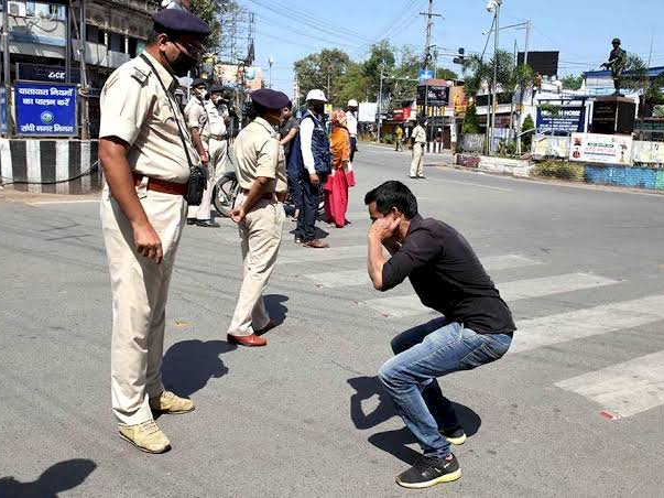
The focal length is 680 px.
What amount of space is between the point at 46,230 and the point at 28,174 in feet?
11.8

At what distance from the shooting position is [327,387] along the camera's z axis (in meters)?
4.34

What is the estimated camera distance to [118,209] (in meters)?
3.31

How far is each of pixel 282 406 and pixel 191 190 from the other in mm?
1396

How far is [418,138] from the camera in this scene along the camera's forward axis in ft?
67.5

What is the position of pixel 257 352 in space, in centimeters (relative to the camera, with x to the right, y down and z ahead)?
(-55, 75, 496)

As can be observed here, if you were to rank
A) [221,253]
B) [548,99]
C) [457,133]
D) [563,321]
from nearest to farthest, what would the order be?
[563,321], [221,253], [548,99], [457,133]

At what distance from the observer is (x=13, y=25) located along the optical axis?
3043 cm

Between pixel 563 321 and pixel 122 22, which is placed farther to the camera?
pixel 122 22

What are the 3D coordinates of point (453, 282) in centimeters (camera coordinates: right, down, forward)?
(60, 17, 333)

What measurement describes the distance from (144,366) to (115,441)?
41 cm

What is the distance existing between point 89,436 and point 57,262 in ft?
13.9

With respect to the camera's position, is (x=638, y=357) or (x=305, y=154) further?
(x=305, y=154)

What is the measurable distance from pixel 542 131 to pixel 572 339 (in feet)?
123

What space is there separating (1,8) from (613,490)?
16.7 meters

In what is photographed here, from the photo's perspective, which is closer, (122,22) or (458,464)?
(458,464)

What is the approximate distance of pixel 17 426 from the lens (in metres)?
3.56

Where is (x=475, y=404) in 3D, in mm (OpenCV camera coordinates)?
(879, 957, 4154)

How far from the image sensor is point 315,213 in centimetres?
917

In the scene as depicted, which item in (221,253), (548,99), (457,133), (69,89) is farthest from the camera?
(457,133)

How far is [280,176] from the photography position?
17.8 ft

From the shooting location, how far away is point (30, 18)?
101ft

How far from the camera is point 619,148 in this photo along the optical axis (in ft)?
84.7
